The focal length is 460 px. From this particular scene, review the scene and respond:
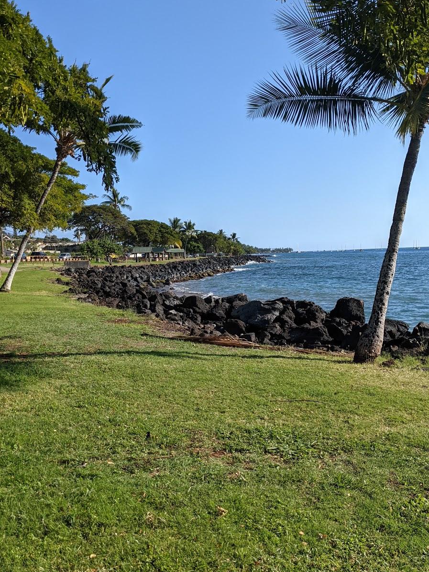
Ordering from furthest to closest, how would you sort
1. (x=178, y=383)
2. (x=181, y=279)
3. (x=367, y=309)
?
(x=181, y=279) → (x=367, y=309) → (x=178, y=383)

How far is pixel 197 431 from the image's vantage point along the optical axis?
16.6 ft

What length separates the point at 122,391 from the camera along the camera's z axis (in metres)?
6.37

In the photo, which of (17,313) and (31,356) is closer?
(31,356)

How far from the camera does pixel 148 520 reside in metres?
3.35

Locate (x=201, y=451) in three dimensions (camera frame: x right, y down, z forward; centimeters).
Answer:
(-13, 163, 457)

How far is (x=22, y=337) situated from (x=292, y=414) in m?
6.46

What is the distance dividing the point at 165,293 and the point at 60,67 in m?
19.4

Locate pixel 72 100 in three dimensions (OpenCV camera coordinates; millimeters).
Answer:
(-2350, -3068, 7390)

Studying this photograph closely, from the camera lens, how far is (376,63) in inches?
347

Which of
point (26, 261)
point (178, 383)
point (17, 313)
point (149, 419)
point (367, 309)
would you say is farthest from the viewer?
point (26, 261)

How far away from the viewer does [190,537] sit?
3.16 m

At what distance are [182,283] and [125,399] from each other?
39537 millimetres

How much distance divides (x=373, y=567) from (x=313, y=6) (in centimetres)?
861

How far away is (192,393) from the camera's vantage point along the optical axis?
21.1ft

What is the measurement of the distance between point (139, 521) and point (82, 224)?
77310mm

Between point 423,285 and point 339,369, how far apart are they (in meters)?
29.2

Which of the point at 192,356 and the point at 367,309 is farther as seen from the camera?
the point at 367,309

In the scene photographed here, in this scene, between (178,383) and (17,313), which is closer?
(178,383)

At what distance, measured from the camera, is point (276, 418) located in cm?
557

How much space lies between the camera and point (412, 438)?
5.09 meters

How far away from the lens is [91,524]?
3.28m

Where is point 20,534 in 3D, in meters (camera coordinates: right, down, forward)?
(-1.32, 1.68, 3.15)
